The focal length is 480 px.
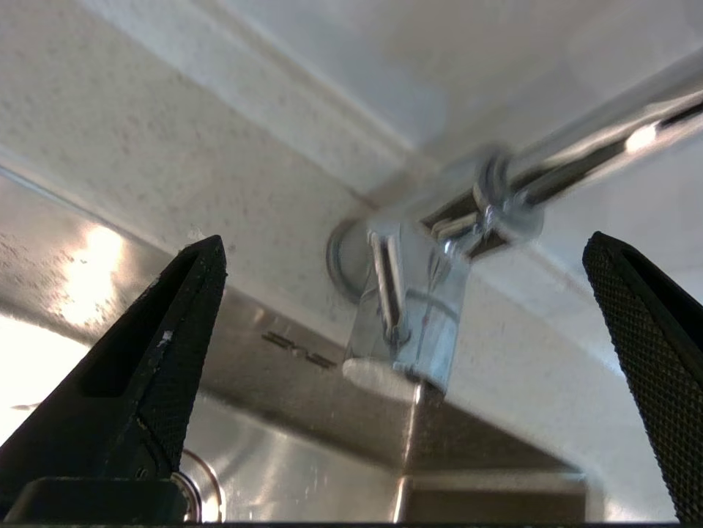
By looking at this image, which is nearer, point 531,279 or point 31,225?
point 31,225

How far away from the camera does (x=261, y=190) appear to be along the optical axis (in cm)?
28.2

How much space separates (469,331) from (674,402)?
0.273 metres

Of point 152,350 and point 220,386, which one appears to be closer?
point 152,350

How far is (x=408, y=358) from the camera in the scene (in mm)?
194

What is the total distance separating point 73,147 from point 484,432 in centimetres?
32.7

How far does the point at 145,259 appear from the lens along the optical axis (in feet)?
0.837

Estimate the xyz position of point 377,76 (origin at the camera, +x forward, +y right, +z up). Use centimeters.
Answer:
(24.7, 1.3, 9.7)

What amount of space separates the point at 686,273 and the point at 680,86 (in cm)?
26.1

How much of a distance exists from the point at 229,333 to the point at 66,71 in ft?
0.555

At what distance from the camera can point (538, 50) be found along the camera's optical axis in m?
0.212

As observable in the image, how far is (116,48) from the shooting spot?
259mm

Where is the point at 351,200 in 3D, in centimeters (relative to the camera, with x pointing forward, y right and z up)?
(31.4, 0.0, 4.2)

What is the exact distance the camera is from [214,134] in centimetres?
27.7

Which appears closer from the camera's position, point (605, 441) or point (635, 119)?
point (635, 119)

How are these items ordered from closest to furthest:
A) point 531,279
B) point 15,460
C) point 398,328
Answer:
point 15,460
point 398,328
point 531,279

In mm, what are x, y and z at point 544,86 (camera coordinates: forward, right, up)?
(226, 93, 85)

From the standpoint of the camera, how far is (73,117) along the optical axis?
0.237 meters

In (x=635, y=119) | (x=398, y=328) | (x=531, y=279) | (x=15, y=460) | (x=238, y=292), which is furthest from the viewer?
(x=531, y=279)

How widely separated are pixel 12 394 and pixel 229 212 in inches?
9.57

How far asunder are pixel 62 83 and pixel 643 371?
0.895ft

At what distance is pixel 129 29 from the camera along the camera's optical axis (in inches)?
10.19

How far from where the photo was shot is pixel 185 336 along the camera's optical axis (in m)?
0.091
